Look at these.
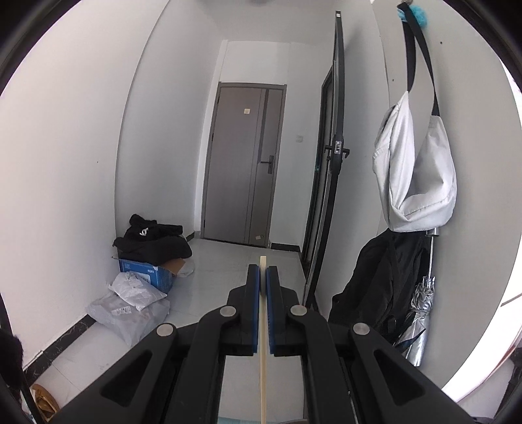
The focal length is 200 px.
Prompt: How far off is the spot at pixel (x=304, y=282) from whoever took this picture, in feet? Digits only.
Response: 5.4

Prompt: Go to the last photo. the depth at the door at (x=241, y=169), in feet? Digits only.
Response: 7.6

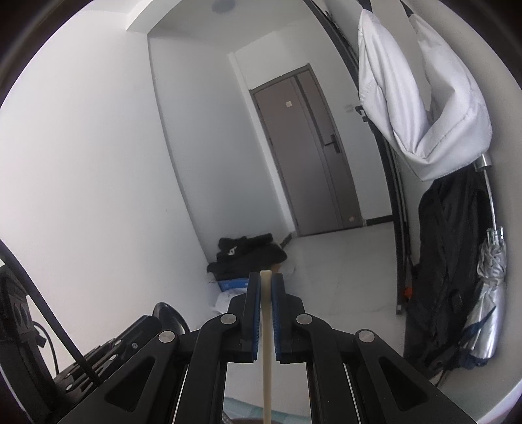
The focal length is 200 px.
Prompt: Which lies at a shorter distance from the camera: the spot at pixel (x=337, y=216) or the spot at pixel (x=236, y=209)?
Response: spot at pixel (x=236, y=209)

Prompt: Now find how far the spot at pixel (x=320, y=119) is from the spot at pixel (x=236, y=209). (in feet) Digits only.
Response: 4.5

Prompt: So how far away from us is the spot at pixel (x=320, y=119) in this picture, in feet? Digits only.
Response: 6.5

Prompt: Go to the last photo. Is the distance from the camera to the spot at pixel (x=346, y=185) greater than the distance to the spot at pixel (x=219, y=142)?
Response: yes

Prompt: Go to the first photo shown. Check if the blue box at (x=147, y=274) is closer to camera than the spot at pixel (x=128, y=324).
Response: no

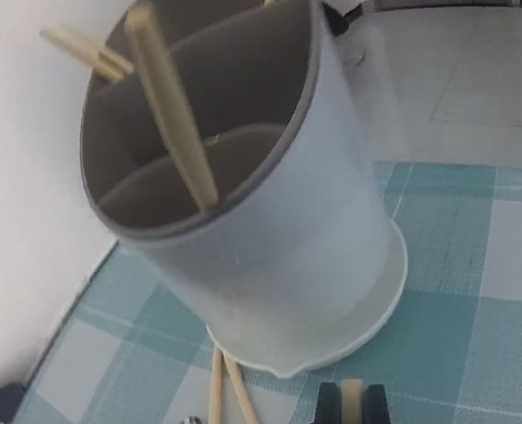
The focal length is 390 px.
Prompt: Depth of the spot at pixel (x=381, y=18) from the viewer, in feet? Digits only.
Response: 6.8

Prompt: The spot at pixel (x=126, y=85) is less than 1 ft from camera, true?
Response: yes

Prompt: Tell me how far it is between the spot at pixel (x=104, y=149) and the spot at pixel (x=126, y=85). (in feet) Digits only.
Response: 0.1

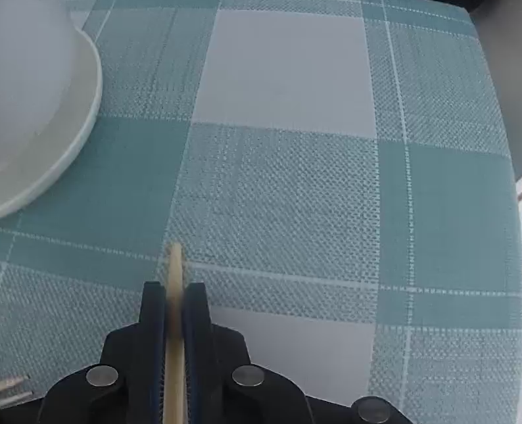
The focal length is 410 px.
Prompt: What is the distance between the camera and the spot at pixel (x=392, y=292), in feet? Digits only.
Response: 0.4

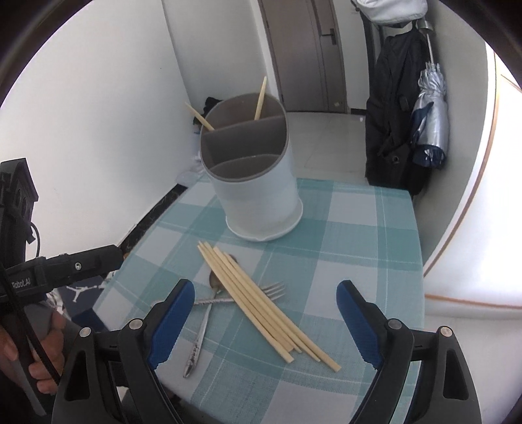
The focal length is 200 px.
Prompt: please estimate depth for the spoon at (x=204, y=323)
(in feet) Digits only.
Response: 0.6

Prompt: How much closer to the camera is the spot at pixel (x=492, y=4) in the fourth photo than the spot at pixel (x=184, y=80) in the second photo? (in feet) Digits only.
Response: 3.3

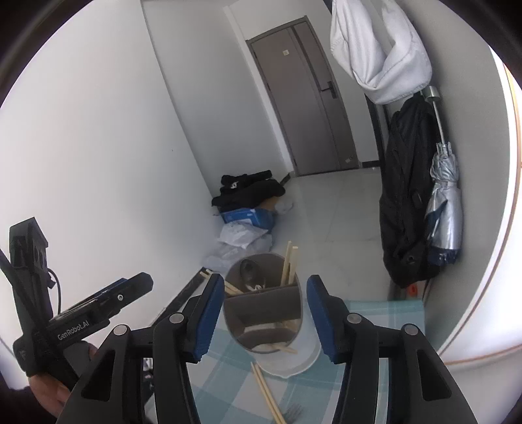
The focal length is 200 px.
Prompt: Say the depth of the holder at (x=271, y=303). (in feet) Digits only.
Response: 0.8

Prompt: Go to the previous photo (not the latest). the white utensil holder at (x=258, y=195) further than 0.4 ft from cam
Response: yes

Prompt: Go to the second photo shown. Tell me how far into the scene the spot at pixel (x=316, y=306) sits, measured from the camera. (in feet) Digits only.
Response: 3.8

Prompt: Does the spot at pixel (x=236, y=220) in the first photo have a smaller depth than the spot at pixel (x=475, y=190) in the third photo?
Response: no

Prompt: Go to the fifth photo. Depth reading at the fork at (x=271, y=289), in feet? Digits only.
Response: 0.7

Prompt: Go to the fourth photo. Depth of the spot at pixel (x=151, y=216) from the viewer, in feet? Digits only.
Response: 0.5

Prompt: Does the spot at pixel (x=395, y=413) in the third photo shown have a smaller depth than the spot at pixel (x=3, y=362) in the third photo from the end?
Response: no

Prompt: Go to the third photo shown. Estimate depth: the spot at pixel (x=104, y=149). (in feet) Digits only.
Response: 0.5

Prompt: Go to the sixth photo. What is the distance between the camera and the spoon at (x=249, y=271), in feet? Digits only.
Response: 0.9

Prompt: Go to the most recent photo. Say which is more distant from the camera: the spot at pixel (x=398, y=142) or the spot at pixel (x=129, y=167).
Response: spot at pixel (x=129, y=167)

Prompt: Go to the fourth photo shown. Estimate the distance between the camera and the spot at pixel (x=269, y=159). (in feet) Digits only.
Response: 0.5

